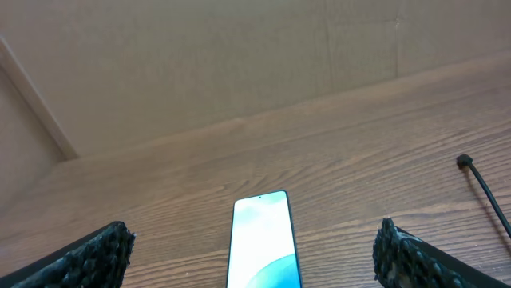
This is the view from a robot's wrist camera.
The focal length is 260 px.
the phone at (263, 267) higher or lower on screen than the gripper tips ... lower
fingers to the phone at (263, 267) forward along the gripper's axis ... 0.110 m
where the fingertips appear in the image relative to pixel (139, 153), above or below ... below
